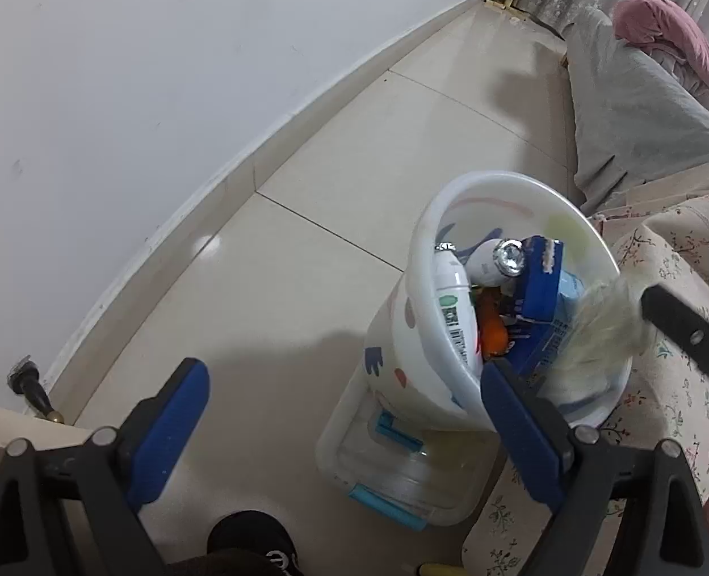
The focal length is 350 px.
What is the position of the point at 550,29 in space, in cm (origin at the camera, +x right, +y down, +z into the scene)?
(148.9, -187.9, 174.8)

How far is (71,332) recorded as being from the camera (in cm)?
30.7

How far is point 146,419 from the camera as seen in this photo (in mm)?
70

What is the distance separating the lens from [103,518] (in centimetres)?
3.9

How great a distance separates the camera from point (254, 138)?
1.592ft

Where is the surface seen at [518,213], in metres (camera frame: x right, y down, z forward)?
(0.135, -0.059, 0.259)

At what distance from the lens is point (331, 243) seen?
54.6 cm

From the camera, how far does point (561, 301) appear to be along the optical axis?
0.205 m

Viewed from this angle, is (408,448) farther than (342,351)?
No

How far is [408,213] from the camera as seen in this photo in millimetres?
607

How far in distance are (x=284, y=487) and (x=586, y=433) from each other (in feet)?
1.324

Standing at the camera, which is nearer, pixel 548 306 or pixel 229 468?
pixel 548 306

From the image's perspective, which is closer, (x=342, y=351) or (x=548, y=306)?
(x=548, y=306)

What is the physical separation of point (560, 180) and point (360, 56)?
59.4cm

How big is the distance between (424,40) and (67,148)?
1.209 meters

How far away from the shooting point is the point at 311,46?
46.3 cm
